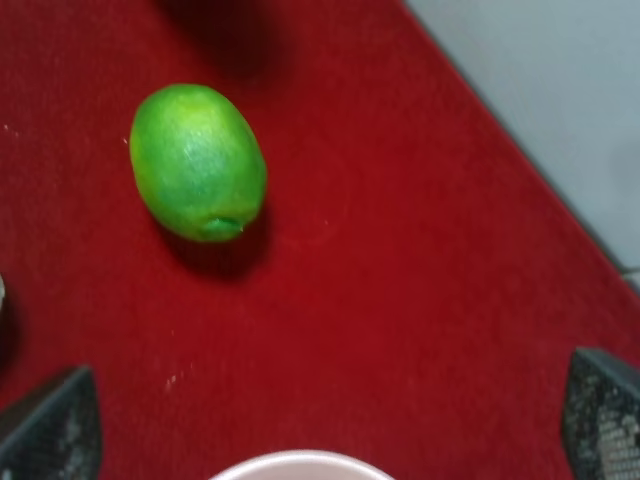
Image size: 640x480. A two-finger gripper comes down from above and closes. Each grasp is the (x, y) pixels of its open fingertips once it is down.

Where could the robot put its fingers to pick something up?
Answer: [[113, 191], [272, 145]]

